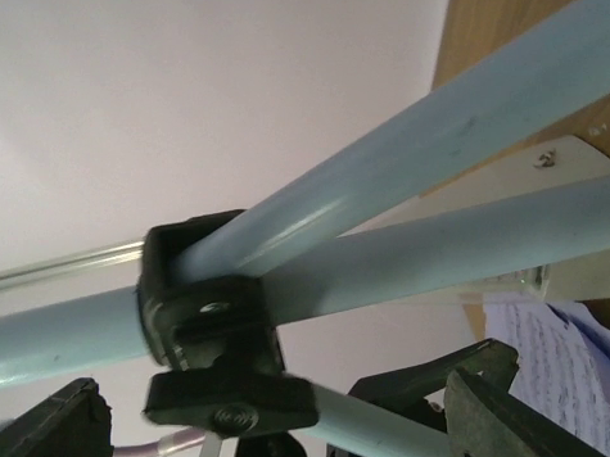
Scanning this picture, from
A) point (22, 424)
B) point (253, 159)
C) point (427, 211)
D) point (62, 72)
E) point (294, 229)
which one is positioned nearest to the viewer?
point (22, 424)

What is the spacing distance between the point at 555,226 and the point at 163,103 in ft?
1.94

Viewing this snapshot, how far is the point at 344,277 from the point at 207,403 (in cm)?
4.4

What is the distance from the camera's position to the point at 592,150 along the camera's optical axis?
37.7 centimetres

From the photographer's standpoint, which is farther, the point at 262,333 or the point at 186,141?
the point at 186,141

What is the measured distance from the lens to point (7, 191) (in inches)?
28.34

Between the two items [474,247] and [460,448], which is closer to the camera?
[460,448]

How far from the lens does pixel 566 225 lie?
0.415ft

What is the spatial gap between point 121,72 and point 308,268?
1.784 feet

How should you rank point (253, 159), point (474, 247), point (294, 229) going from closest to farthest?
point (294, 229) → point (474, 247) → point (253, 159)

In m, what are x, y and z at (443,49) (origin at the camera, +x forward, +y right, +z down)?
(0.620, 0.168, -0.218)

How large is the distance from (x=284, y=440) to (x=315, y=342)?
2.063 ft

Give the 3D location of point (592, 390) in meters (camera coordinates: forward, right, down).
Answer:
(0.467, 0.261, 0.148)

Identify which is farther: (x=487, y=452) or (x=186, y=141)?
(x=186, y=141)

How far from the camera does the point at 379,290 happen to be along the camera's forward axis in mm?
125

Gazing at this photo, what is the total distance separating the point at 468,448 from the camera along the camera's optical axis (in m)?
0.08

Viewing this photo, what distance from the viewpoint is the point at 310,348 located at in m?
0.83

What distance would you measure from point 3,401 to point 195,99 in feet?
1.83

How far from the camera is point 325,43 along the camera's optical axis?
24.32 inches

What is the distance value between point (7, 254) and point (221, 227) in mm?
917

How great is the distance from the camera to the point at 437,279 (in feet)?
0.41

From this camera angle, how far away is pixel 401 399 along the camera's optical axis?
0.755 ft

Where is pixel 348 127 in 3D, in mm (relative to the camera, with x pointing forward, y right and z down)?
(781, 66, -155)
